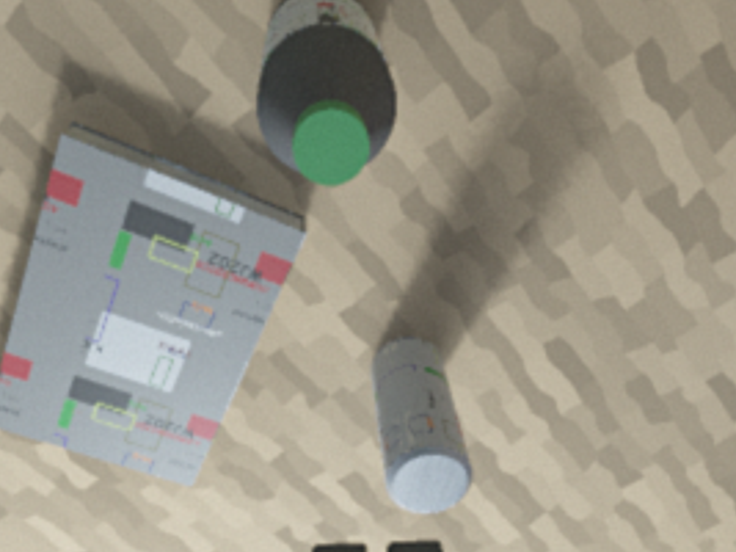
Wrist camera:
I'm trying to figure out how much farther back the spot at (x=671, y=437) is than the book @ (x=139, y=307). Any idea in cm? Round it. Roughly 11 cm.
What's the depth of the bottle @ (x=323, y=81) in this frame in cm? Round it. Roughly 35 cm.
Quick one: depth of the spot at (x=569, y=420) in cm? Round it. Roughly 63 cm.
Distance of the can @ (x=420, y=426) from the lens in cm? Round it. Roughly 49 cm.
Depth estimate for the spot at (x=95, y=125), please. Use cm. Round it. Roughly 51 cm.
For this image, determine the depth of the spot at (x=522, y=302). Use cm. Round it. Roughly 58 cm.
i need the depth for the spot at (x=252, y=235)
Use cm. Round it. Roughly 52 cm.
